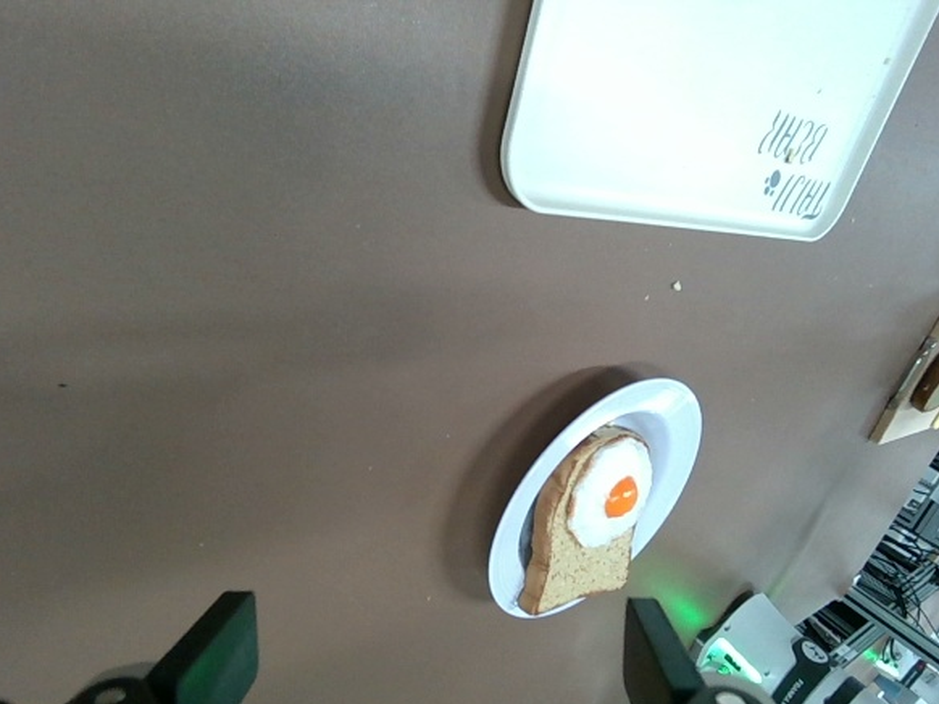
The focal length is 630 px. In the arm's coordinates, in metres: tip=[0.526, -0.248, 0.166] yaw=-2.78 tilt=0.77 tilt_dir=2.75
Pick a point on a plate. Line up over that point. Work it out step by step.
Plate: at (678, 427)
Where the gripper would land: (235, 363)
Gap right in the image ≈ 0.309 m
Gap up in the image ≈ -0.156 m
Image right, in the arm's axes = (cos(yaw), sin(yaw)) = (cos(-2.78), sin(-2.78)) = (-0.935, -0.354)
Image up, in the arm's axes = (-sin(yaw), cos(yaw)) = (0.354, -0.935)
Move = gap right × image right + gap up × image up = 0.309 × (-0.935, -0.354) + (-0.156) × (0.354, -0.935) = (-0.344, 0.036) m
Target = tip + move = (0.526, -0.248) + (-0.344, 0.036) = (0.182, -0.212) m
Distance to move = √((-0.344)² + 0.036²) = 0.346 m
Lined up before the move (within 0.02 m)? 0.346 ≥ 0.02, so no
